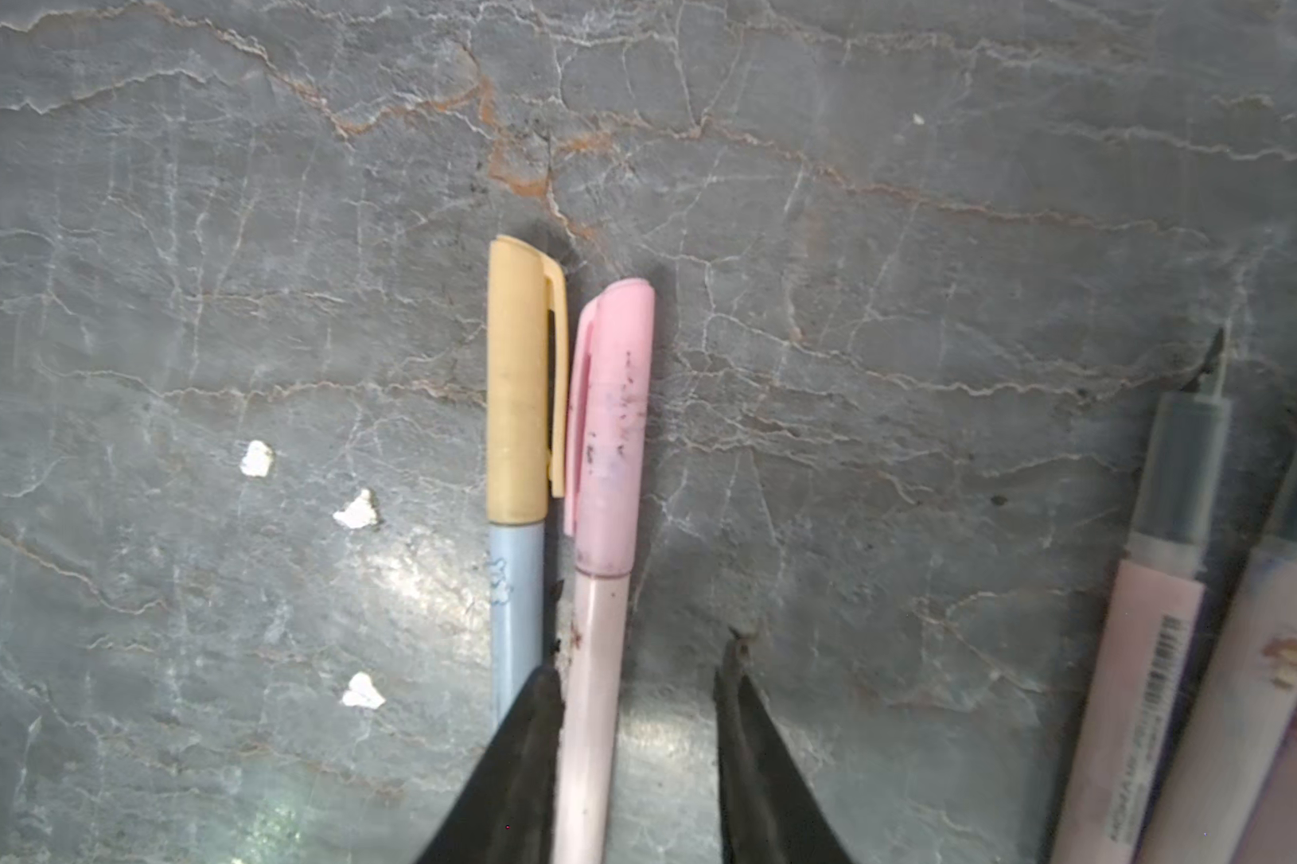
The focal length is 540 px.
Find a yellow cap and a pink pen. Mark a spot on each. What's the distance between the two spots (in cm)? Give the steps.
Yellow cap: at (525, 295), depth ≈ 11.5 cm
Pink pen: at (615, 335), depth ≈ 11.1 cm
Offset across the image ≈ 2.1 cm
Depth offset = 11.5 - 11.1 = 0.4 cm
Distance = √(offset across the image² + depth offset²) = √(2.1² + 0.4²) = 2.1 cm
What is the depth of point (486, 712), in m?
0.127
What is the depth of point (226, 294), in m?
0.137
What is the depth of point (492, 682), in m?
0.116
